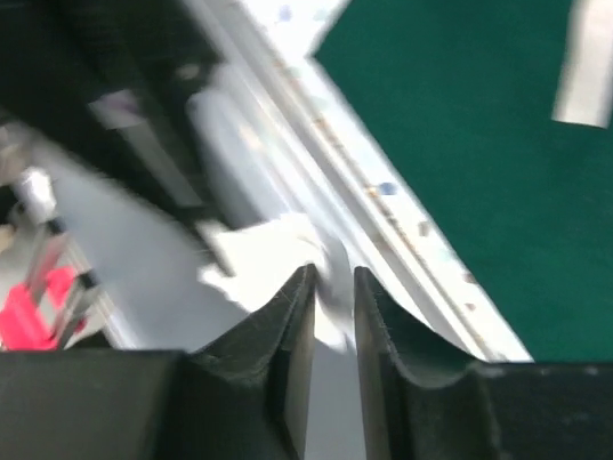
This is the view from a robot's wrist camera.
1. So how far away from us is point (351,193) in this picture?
38.1 cm
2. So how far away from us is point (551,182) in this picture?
27.1 cm
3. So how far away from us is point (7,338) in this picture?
92.8 cm
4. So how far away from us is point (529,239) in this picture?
29.2 cm
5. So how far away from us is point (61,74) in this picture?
10.2 cm
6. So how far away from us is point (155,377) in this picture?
3.4 cm
